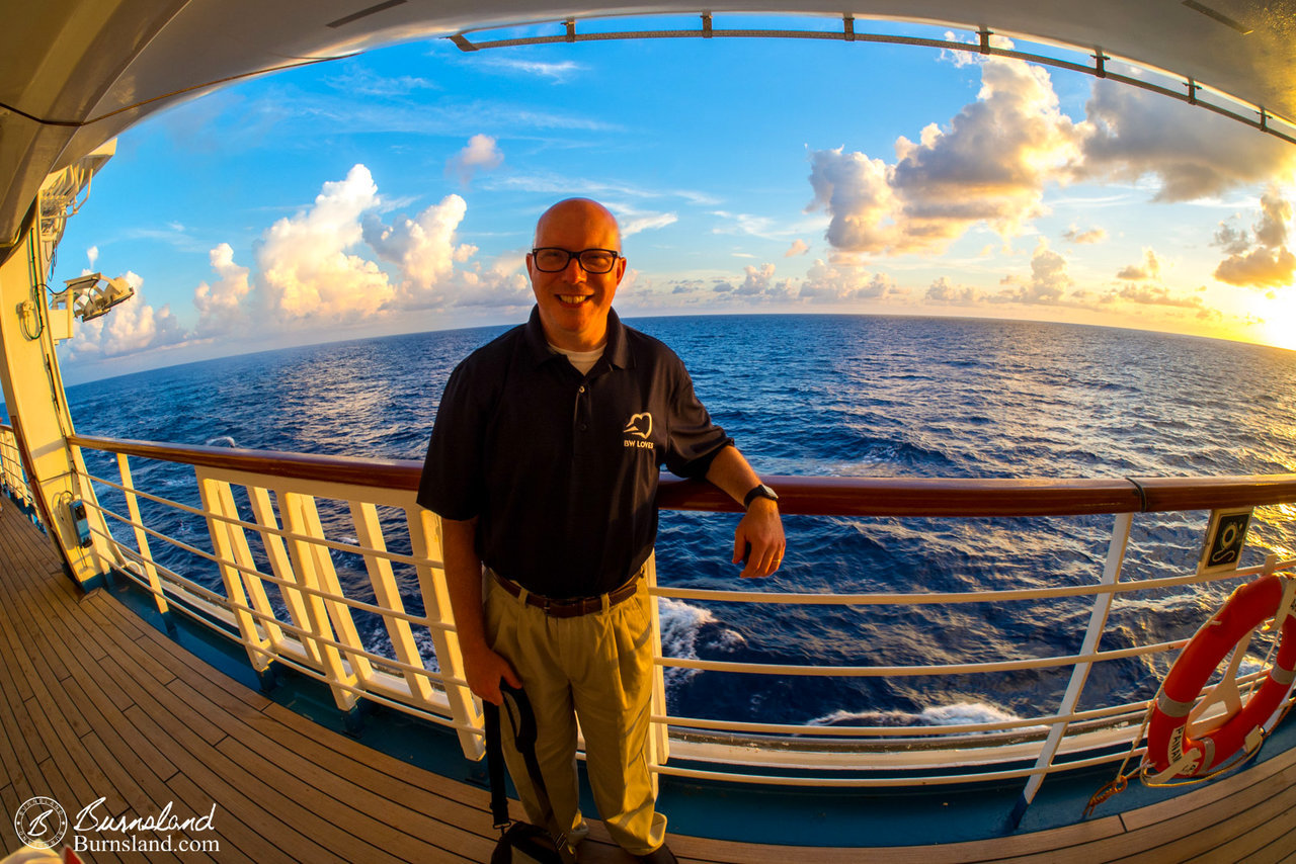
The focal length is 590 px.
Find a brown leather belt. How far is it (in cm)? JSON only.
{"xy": [573, 603], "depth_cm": 109.4}
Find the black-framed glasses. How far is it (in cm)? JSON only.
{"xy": [565, 257], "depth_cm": 101.1}
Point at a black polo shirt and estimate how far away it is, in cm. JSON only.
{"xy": [564, 456], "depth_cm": 103.5}
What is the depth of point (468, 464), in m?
1.035
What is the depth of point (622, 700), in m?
1.147
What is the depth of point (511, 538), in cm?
107.7
